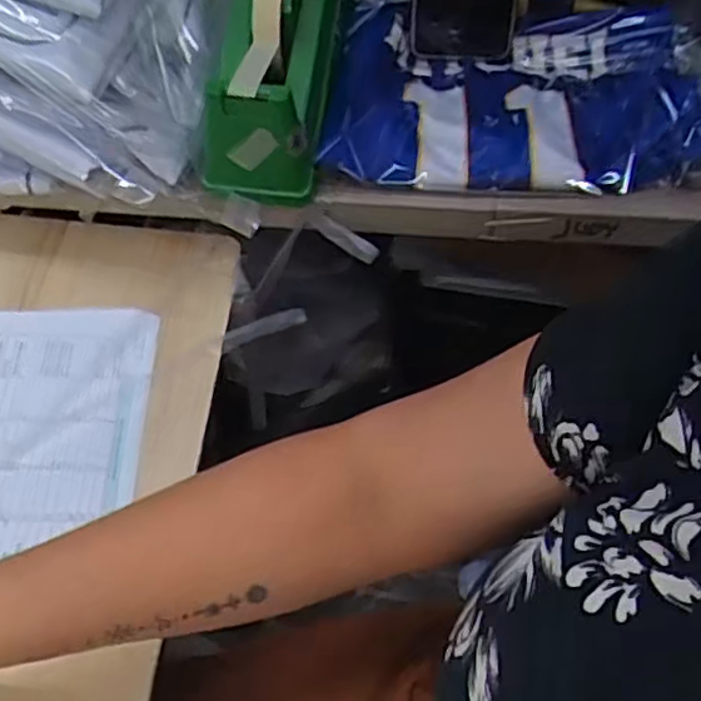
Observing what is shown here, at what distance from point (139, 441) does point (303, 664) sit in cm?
18.0

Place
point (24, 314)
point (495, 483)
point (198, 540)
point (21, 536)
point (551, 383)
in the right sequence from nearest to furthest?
point (551, 383) → point (495, 483) → point (198, 540) → point (21, 536) → point (24, 314)

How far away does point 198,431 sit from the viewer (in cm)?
52.2

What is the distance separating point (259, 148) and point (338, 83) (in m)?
0.094

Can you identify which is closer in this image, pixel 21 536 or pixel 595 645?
pixel 595 645

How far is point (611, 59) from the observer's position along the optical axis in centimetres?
60.6

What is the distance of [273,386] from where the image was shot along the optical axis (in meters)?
0.979

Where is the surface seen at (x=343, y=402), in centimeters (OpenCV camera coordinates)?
(-0.9, 7.0, 103.6)

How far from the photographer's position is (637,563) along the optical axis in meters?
0.234

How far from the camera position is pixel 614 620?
0.774ft

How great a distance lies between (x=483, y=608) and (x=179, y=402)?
0.991ft

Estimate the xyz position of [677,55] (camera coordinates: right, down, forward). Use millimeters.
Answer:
(250, -225, 579)

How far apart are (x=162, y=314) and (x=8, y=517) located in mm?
172

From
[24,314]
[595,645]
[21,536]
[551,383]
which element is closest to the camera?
[595,645]

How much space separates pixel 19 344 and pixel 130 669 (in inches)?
9.36

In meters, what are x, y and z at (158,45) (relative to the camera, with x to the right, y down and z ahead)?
(-0.133, -0.211, 0.524)

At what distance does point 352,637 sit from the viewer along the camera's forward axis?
0.498 m

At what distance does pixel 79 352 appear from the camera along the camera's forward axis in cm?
54.1

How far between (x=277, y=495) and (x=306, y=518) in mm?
18

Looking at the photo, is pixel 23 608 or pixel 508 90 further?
pixel 508 90

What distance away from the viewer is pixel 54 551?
36.2cm

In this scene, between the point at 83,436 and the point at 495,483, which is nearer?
the point at 495,483

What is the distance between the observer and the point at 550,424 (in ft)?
0.952
